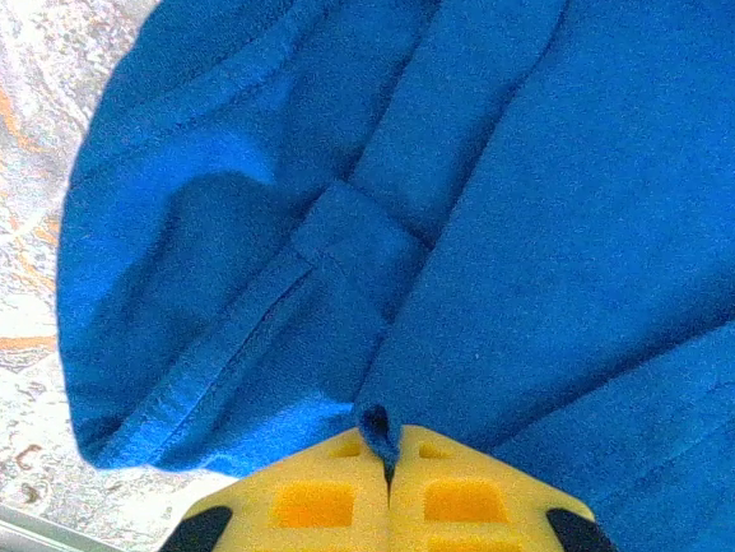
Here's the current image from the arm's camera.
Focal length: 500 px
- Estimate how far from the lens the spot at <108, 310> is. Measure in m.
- 0.116 meters
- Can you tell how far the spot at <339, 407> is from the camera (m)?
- 0.118 meters
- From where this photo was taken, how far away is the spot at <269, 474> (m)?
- 0.073 meters
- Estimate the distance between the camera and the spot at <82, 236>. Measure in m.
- 0.110 meters
